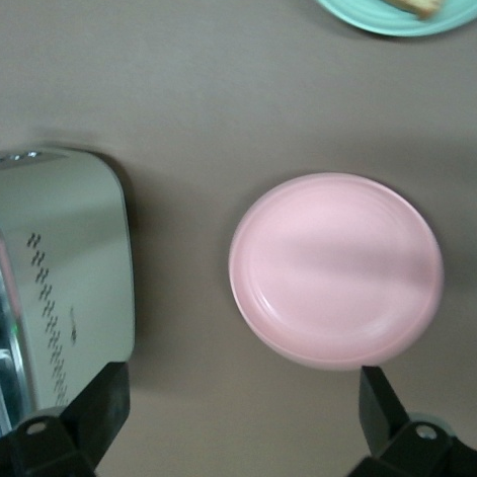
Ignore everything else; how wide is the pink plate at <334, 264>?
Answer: About 20.9 cm
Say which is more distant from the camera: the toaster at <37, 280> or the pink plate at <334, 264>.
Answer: The pink plate
